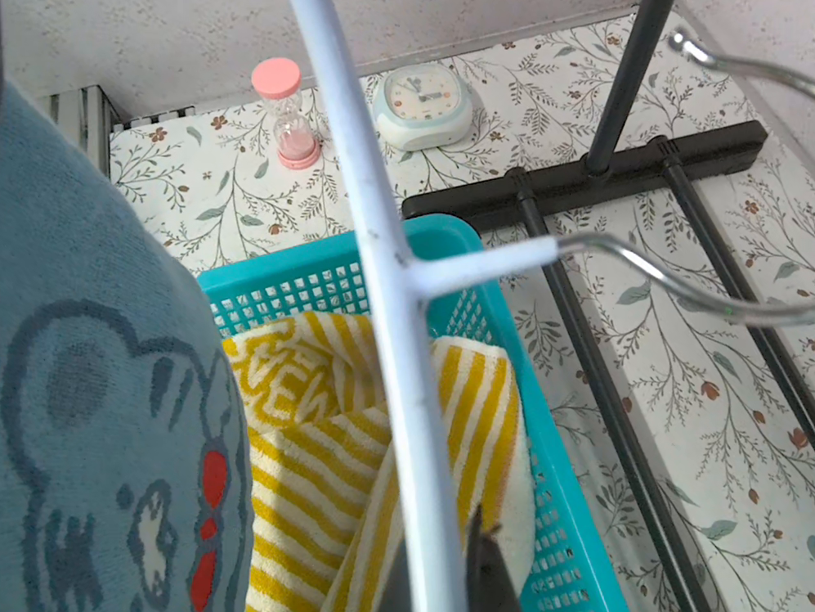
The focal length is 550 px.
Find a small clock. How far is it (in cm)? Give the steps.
Location: (423, 101)
Edges: (417, 64), (431, 147)
Size in the image = √((431 − 417)² + (147 − 64)²) = 84 px
True size ≈ 9.3 cm
Depth = focal length × true size / size in the image = 550 × 9.3 / 84 = 60.9 cm
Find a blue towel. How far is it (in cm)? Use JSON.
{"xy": [96, 476], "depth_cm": 11.4}
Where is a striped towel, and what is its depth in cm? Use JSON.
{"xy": [324, 479], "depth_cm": 35.2}
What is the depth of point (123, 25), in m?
0.586
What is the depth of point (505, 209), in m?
0.531
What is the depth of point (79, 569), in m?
0.108
